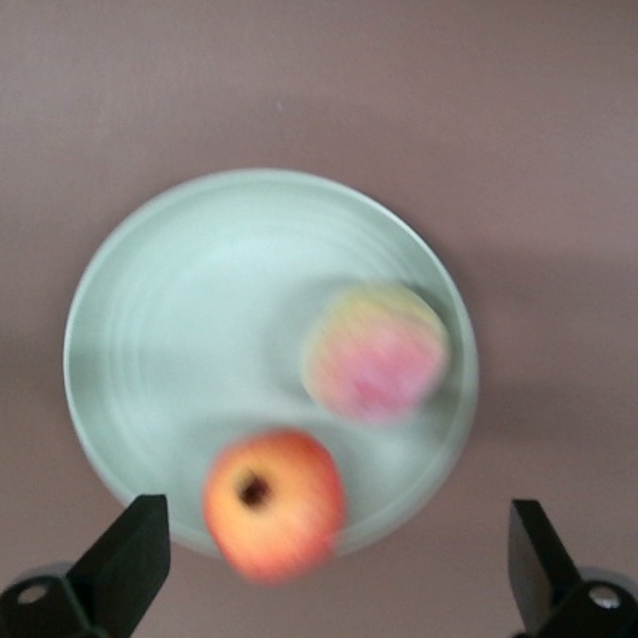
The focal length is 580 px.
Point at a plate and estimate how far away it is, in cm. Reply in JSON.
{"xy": [202, 296], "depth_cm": 33.3}
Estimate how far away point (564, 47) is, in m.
0.33
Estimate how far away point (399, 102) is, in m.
0.33
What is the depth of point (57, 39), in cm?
30.8
